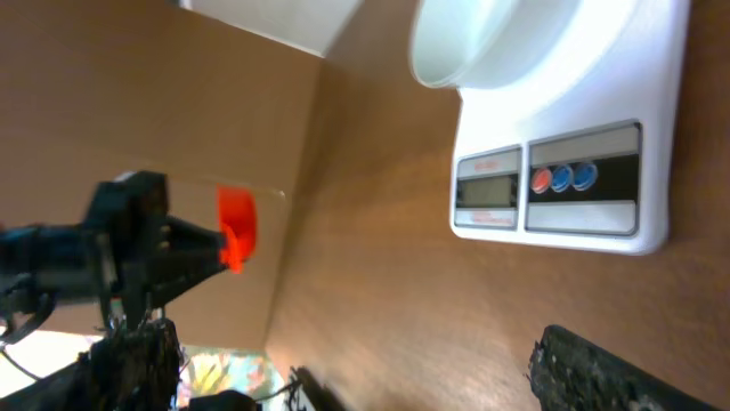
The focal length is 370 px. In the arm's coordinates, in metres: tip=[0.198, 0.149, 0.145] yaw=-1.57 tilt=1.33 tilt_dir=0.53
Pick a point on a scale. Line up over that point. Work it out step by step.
Scale: at (564, 146)
Going straight down, the gripper lands at: (701, 380)
Offset right in the image ≈ -0.006 m
Offset up in the image ≈ 0.121 m
Image right, in the arm's axes = (cos(yaw), sin(yaw)) = (cos(-1.57), sin(-1.57)) = (0.001, -1.000)
Image up, in the arm's axes = (-sin(yaw), cos(yaw)) = (1.000, 0.001)
Move = offset right × image right + offset up × image up = -0.006 × (0.001, -1.000) + 0.121 × (1.000, 0.001) = (0.121, 0.006) m
Goal = tip + move = (0.198, 0.149) + (0.121, 0.006) = (0.319, 0.155) m
Length of the move = √(0.121² + 0.006²) = 0.121 m
Lined up to begin with (within 0.02 m)? 0.121 ≥ 0.02, so no
